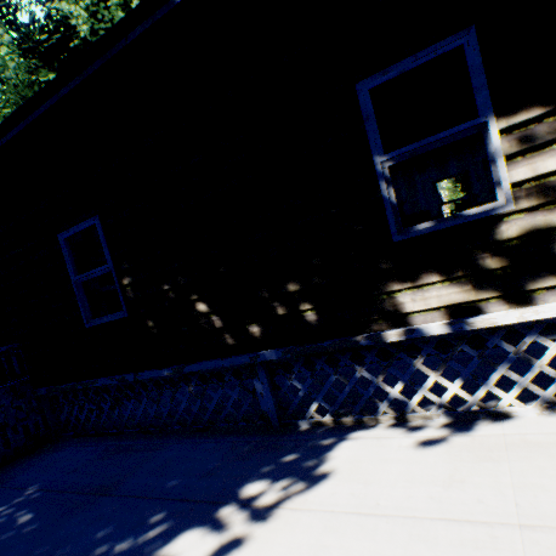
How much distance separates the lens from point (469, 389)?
481cm

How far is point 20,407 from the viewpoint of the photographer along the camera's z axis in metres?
6.69

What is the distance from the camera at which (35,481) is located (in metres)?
5.13

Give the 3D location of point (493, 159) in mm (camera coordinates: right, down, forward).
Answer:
(1896, -1018, 3737)

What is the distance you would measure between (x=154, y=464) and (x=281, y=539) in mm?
2591

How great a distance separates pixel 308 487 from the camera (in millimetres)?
3425

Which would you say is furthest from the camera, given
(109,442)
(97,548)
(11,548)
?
(109,442)

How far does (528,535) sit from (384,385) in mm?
2092

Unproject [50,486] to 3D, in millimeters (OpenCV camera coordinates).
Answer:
(-3115, 2862, 4833)

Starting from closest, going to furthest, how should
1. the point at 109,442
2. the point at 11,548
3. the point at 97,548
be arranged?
the point at 97,548 < the point at 11,548 < the point at 109,442

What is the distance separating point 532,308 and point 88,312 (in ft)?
19.7

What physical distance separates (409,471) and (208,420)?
3113 mm

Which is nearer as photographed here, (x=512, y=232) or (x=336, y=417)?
(x=512, y=232)

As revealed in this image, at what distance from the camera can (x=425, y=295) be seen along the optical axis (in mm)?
4036

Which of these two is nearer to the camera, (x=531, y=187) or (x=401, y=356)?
(x=531, y=187)

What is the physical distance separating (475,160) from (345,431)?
11.0 meters

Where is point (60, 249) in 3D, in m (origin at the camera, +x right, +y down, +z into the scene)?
(-3.63, -0.44, 6.25)

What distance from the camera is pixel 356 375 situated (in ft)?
14.8

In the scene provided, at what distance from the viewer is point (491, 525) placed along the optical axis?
2.52 meters

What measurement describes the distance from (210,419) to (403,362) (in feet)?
10.9

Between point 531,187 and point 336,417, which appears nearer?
point 531,187

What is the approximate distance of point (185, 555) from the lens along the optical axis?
284 cm

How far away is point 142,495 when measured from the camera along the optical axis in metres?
3.97
